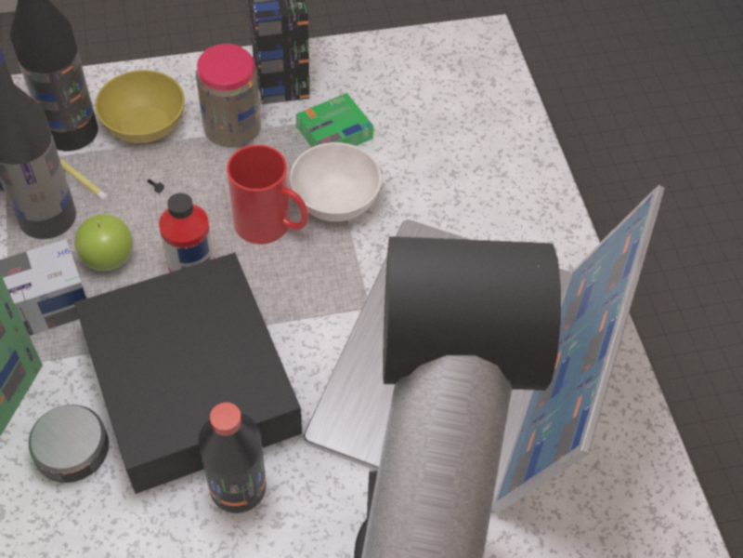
Has the point at (674,46) got more than 2 m of space between it and the camera? (Y/N)
Answer:
Y
Has the box at (334,123) got more than 0.7 m of space between it and the camera? (Y/N)
Answer:
Y
Has the bowl at (140,105) got more than 1 m of space between it and the camera? (Y/N)
Answer:
Y
Has the can at (69,443) got more than 0.63 m of space between it and the camera? (Y/N)
Answer:
Y
Has the point at (587,302) got more than 0.8 m of space between it and the camera? (Y/N)
Answer:
Y
Has the point at (228,297) got more than 0.9 m of space between it and the camera? (Y/N)
Answer:
Y
From where this photo was taken, how far away is the point at (642,302), in m? Just the number.
Answer:
2.08
Q: distance between the box at (334,123) and the can at (69,443), in m? Just the number.
Answer:
0.57
